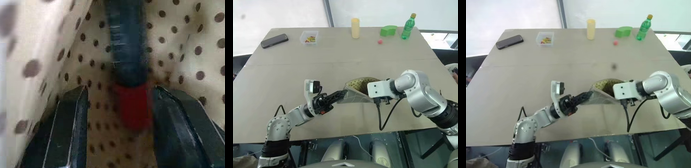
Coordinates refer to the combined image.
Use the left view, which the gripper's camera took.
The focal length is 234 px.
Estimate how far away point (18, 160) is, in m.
0.060
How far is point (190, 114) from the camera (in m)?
0.071
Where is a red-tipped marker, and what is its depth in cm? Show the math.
Pixel: (126, 29)
Edges: (110, 31), (145, 28)
Apparent size = sqrt((145 - 110)^2 + (31 - 28)^2) = 35 px
Real size ≈ 1.5 cm
Depth = focal length * real size / apparent size = 234 * 1.5 / 35 = 10.0 cm
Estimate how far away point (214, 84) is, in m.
0.088
